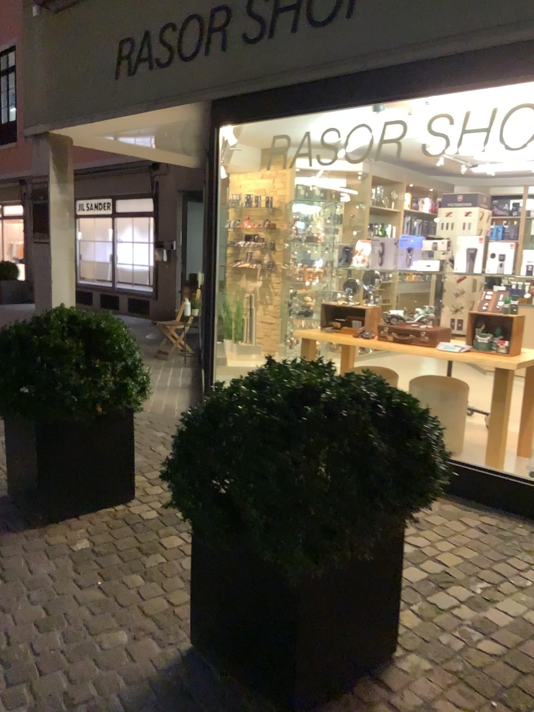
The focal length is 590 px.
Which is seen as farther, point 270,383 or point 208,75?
point 208,75

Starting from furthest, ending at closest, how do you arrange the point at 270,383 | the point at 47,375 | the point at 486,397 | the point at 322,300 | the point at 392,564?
the point at 322,300, the point at 486,397, the point at 47,375, the point at 392,564, the point at 270,383

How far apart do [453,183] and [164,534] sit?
343cm

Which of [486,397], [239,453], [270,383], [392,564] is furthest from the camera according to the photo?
[486,397]

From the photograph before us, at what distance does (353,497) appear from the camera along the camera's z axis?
148 cm

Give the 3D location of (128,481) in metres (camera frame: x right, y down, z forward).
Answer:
(-0.74, 0.71, 3.16)

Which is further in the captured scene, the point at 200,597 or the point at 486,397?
the point at 486,397

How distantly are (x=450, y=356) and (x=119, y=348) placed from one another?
2121mm

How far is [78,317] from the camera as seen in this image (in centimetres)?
296

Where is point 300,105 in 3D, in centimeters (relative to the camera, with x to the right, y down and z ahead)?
(22, -155, 377)

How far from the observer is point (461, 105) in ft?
10.4

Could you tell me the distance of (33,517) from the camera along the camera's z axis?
9.48 ft

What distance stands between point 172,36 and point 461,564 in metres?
4.11

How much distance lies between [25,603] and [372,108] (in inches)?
121

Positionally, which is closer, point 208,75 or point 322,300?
point 208,75

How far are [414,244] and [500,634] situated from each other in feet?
9.93

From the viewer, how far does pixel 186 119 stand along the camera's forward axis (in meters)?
4.62

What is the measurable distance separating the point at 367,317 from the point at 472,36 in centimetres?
203

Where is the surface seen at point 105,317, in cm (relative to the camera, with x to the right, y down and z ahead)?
(-82, -16, 303)

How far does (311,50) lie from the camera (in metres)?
3.63

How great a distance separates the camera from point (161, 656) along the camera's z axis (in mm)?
1937

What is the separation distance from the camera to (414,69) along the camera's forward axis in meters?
3.25

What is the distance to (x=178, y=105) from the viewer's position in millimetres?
4512
